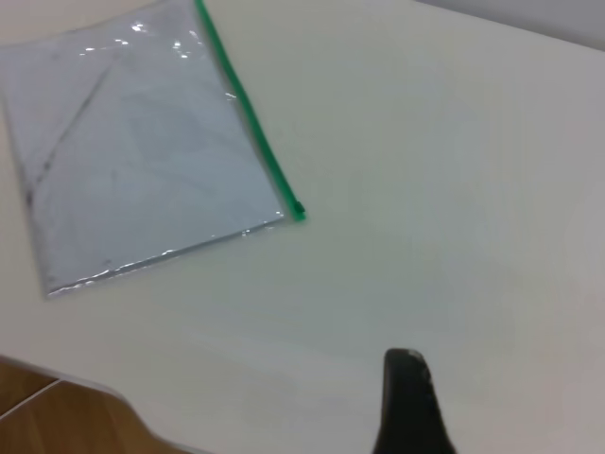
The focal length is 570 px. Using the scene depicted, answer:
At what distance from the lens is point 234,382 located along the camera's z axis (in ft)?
1.510

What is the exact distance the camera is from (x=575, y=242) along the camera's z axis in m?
0.573

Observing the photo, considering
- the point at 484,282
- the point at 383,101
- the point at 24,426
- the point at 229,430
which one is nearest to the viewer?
the point at 229,430

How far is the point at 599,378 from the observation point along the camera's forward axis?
0.499 m

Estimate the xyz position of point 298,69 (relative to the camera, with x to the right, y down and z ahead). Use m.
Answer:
(0.001, -0.184, 0.654)

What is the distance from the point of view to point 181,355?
1.533 ft

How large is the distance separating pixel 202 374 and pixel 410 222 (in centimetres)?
24.5

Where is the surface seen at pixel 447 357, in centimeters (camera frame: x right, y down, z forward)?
(12.8, 10.7, 49.3)

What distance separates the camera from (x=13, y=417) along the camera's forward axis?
41.52 inches

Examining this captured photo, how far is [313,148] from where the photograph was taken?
1.956 feet

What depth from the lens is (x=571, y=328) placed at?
52.2 cm

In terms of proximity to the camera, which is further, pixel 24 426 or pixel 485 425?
pixel 24 426

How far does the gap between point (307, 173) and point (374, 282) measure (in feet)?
0.437

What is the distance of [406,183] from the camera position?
587mm

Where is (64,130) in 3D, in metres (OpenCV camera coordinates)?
(-0.230, -0.101, 0.573)

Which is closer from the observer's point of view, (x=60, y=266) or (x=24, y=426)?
(x=60, y=266)

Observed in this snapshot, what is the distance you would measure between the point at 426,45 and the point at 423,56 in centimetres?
2.0

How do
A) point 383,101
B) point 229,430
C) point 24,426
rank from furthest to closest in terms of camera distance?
point 24,426, point 383,101, point 229,430

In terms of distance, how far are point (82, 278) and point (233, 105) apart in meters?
0.242

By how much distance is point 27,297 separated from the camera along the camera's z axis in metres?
0.479

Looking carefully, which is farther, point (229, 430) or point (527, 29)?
point (527, 29)

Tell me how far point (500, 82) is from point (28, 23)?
1.769ft

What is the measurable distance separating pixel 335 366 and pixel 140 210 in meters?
0.228
